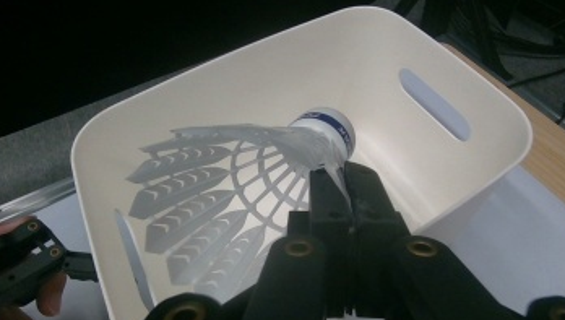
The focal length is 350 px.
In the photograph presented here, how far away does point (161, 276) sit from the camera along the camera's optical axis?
252 mm

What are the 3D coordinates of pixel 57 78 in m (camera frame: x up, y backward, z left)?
(0.250, -1.141, 0.693)

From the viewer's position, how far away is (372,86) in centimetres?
33.9

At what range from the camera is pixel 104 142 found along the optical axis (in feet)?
0.847

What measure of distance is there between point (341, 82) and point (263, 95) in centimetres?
8.3

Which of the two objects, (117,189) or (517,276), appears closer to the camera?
(117,189)

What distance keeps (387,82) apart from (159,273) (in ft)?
0.815

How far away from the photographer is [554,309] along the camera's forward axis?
5.3 centimetres

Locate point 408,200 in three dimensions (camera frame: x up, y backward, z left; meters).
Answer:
(-0.040, -0.337, -0.123)

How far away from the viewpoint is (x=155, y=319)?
0.058m

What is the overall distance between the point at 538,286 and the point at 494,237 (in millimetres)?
51

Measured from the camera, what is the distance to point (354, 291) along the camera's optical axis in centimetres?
7.9

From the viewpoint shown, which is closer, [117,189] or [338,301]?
[338,301]

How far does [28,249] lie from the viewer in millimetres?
223

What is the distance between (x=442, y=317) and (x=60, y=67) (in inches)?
51.66

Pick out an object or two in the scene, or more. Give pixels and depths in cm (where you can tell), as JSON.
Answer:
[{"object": "open bin", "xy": [382, 52], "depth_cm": 30.8}, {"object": "shuttlecock", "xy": [237, 190]}]

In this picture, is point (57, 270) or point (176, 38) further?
point (176, 38)

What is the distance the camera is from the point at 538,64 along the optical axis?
1308 mm
